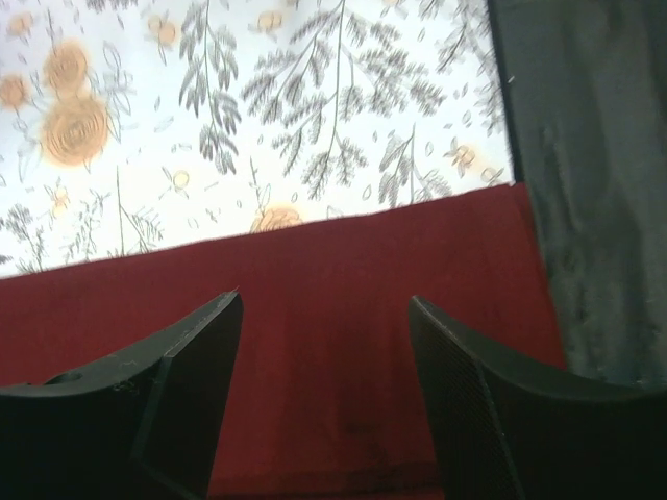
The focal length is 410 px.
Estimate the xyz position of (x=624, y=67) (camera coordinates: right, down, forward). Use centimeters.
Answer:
(14.0, -8.7, 18.8)

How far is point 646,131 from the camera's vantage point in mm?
183

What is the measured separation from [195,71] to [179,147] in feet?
0.148

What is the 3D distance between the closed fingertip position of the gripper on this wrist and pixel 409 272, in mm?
54

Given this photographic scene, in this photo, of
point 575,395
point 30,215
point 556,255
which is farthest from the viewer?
point 30,215

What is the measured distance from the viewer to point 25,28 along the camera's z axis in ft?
0.835

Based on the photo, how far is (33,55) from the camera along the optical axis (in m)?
0.251

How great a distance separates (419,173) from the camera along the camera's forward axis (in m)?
0.199

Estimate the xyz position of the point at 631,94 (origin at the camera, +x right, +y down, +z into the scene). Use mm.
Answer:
(141, -74, 186)

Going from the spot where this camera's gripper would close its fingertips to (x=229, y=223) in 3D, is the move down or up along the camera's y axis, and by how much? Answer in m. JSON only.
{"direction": "up", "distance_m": 0.034}

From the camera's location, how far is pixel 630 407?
0.042 meters

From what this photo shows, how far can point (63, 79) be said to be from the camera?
0.802 feet

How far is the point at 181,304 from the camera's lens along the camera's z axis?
208 mm

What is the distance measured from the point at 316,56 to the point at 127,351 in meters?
0.183

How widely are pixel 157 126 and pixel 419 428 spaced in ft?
0.679

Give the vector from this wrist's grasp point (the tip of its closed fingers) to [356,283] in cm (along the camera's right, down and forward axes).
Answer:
(1.6, -0.4, 4.0)

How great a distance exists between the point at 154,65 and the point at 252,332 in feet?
0.539

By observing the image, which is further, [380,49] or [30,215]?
[30,215]

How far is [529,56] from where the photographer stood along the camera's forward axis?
0.197 metres

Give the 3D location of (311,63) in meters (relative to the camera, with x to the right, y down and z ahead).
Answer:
(-0.008, -0.102, 0.217)

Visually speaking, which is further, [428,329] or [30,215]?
[30,215]

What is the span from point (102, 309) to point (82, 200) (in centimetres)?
6.5

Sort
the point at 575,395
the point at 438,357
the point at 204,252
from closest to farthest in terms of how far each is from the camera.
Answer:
the point at 575,395
the point at 438,357
the point at 204,252

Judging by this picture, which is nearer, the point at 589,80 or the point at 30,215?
the point at 589,80

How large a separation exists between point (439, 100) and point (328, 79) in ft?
0.190

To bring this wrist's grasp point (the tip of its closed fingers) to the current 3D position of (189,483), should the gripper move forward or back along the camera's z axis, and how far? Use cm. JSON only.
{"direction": "back", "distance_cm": 5.2}

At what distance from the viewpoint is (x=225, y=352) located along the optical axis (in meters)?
0.131
